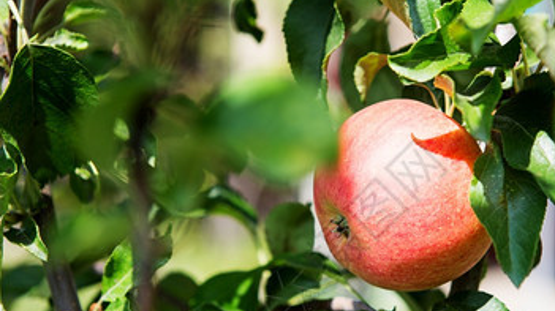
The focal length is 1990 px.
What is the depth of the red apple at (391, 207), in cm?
73.2
